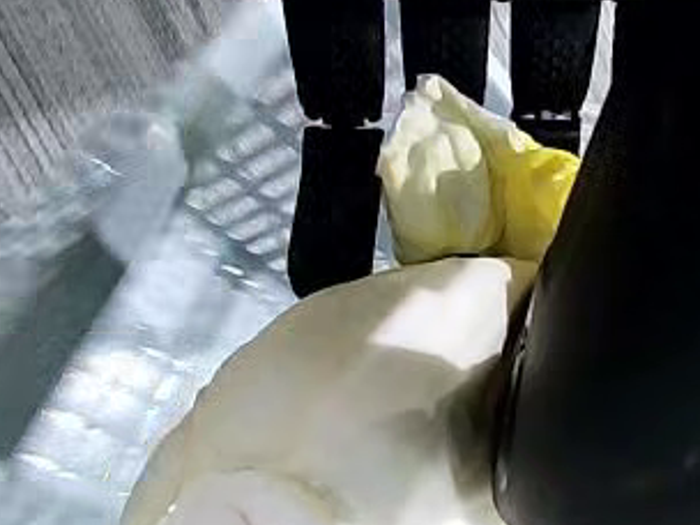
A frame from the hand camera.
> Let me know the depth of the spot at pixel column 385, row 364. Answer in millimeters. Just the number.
89
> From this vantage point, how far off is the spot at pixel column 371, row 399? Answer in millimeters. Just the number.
88
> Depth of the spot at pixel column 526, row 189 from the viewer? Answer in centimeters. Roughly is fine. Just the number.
12
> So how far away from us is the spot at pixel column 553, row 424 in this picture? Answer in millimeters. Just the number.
72
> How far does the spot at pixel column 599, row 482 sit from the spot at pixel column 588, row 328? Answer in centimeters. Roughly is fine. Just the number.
2
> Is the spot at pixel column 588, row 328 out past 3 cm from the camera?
Yep.
